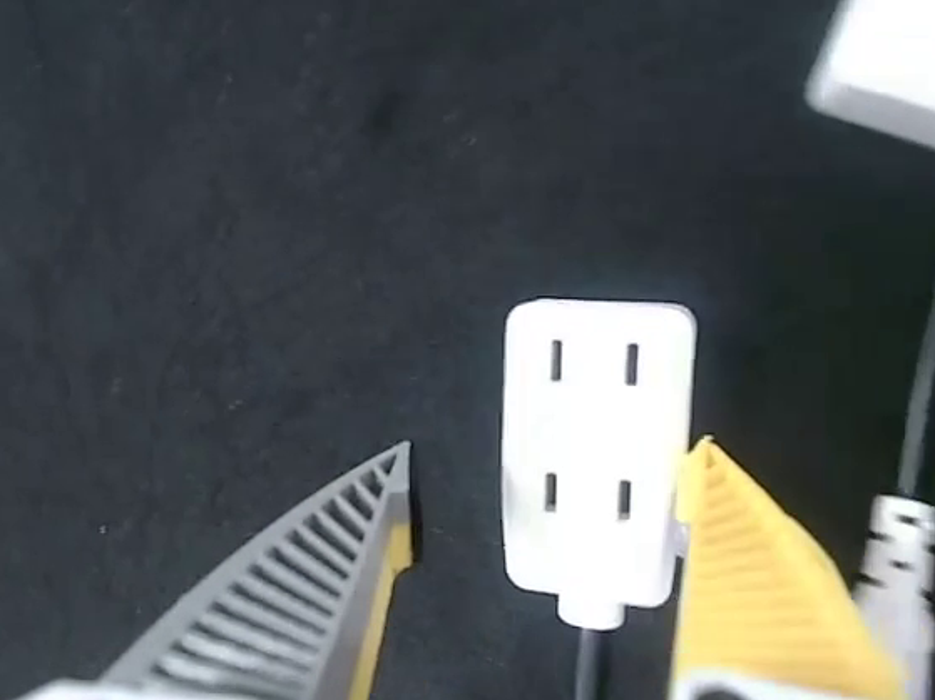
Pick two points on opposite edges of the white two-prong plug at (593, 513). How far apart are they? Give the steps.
Physical size ~ 5.4 cm
Endpoints: (589, 629), (601, 303)
Size in the image = sqrt((601 - 589)**2 + (629 - 303)**2) = 326 px
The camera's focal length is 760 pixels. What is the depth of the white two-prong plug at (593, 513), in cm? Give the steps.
Distance from the camera = focal length * physical size / size in the image = 760 * 5.4 / 326 = 12.6 cm
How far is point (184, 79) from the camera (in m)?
0.164
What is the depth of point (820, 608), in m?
0.085
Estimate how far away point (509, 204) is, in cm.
14.5
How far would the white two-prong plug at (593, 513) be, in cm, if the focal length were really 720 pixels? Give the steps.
Distance from the camera = focal length * physical size / size in the image = 720 * 5.4 / 326 = 11.9 cm
